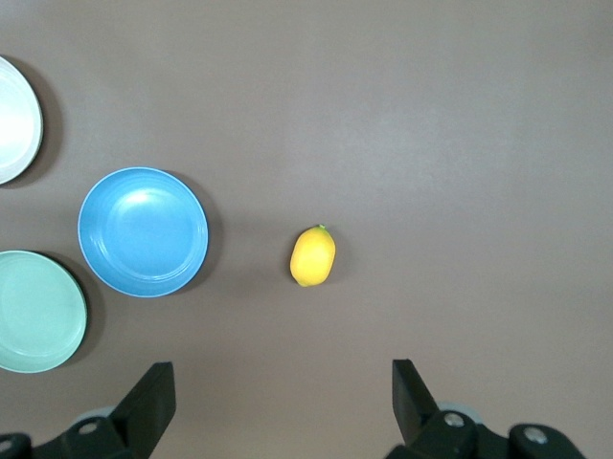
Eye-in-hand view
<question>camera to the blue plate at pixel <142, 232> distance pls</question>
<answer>Roughly 57.7 centimeters</answer>
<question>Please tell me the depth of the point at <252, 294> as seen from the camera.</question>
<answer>Roughly 59.2 centimeters</answer>
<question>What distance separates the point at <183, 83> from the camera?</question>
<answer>Roughly 55.6 centimeters</answer>
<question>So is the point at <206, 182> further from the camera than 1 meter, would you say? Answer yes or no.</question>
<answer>No</answer>
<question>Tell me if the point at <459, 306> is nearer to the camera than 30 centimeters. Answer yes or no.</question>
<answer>No</answer>
